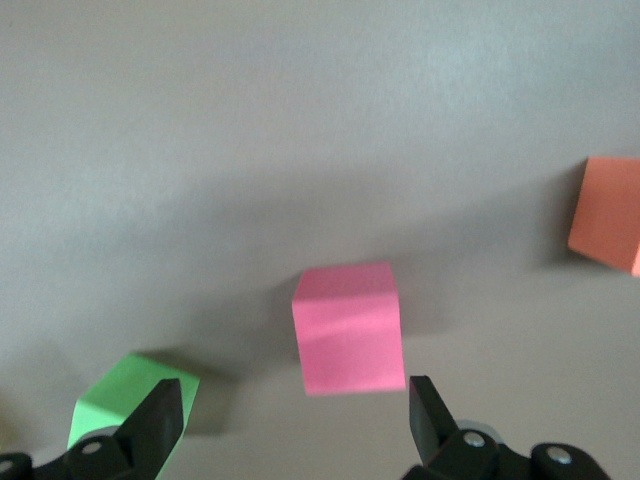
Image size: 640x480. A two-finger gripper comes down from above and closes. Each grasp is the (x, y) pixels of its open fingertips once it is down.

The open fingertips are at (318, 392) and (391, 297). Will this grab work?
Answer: No

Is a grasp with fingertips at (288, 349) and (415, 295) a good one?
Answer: Yes

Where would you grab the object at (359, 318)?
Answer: [[286, 326], [414, 318]]

